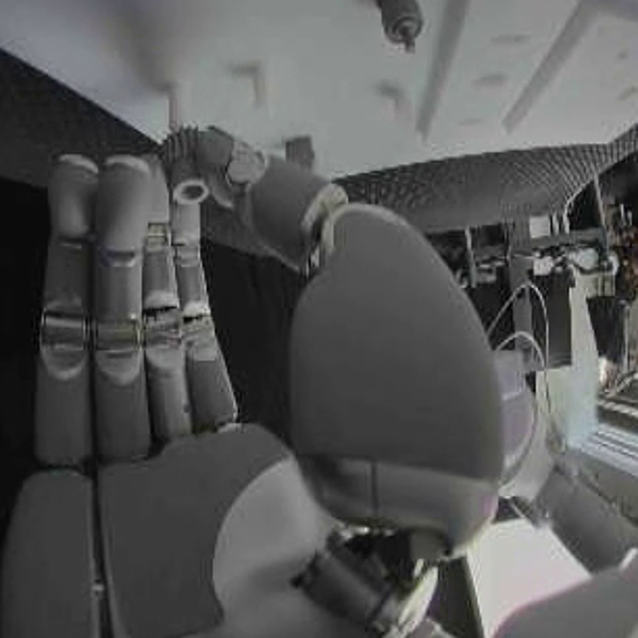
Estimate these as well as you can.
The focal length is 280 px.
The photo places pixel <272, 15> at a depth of 3 in.
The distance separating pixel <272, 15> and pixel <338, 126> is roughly 3 in.
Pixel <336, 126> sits 6 in from the camera.
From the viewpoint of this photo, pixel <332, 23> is 3 in away.
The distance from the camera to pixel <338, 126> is 6 in.
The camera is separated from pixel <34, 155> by 4 in.
